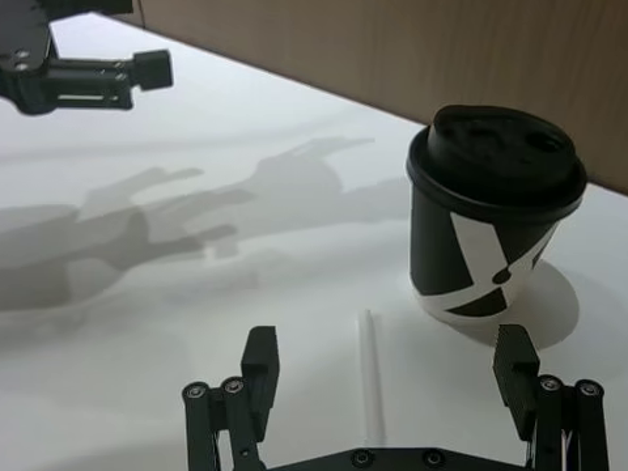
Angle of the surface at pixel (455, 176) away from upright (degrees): 18
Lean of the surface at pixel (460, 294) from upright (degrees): 8
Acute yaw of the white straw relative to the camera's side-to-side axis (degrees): 90
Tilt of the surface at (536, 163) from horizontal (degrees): 1
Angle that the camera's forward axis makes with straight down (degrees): 50
